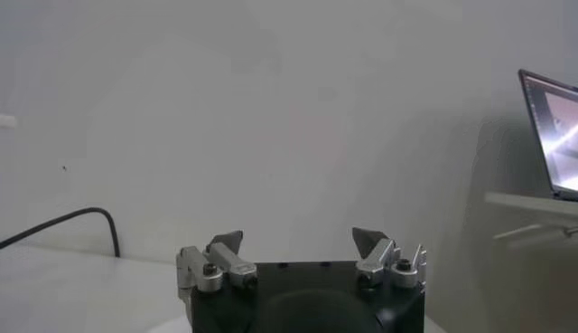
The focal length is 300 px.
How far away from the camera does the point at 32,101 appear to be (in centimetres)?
46.1

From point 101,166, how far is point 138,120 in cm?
9.6

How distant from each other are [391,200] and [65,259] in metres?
0.563

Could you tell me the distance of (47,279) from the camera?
38.4cm

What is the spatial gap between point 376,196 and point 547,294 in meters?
0.462

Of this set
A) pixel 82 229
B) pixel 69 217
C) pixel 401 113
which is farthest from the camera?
pixel 401 113

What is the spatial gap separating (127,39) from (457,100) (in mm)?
625

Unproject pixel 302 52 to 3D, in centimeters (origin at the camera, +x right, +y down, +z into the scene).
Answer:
(1.9, -21.1, 54.1)

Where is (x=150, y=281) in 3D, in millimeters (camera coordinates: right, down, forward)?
(-205, 161, 430)

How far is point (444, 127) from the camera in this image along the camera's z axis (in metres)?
0.610

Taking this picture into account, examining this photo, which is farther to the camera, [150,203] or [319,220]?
[319,220]

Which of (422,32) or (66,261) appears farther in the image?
(422,32)

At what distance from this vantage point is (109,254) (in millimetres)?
494

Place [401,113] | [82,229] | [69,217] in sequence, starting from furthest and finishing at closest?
1. [401,113]
2. [82,229]
3. [69,217]

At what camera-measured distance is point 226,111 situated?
51.9 centimetres

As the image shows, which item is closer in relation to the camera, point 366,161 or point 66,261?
point 66,261

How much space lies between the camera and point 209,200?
1.713 feet

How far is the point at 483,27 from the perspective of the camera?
620 mm

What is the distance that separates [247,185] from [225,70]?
0.203m

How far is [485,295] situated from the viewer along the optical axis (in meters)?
0.632

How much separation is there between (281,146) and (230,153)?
9.1 centimetres

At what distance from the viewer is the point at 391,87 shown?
58.2cm

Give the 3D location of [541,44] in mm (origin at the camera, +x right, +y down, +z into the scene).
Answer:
(548, -275, 654)
